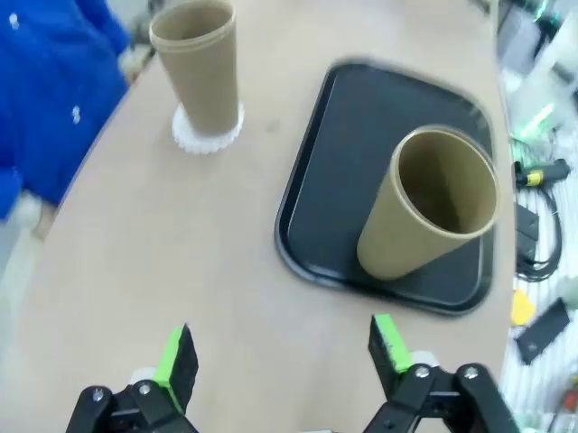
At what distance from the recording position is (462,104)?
0.451 meters

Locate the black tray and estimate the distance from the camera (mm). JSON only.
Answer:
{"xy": [361, 172], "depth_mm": 390}

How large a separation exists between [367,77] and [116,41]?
50.7 centimetres

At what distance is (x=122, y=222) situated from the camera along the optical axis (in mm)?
352

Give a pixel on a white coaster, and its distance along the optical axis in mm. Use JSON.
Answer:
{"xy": [209, 142], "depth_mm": 400}

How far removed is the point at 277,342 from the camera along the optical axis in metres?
0.309

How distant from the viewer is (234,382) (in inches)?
11.40

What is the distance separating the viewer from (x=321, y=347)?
0.309 metres

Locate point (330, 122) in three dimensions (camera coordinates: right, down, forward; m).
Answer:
(0.063, -0.135, 0.419)

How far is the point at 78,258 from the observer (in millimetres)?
332

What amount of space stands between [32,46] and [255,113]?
365mm

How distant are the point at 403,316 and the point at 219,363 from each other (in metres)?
0.195

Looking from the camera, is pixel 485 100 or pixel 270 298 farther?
pixel 485 100

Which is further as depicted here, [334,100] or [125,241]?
[334,100]

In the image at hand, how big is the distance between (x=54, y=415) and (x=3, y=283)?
3.750ft

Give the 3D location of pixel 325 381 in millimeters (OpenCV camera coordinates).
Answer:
(41, 154, 294)

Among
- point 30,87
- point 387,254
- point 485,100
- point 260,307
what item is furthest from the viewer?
point 485,100

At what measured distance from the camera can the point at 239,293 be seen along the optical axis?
12.90 inches

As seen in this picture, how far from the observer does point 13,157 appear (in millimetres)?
411
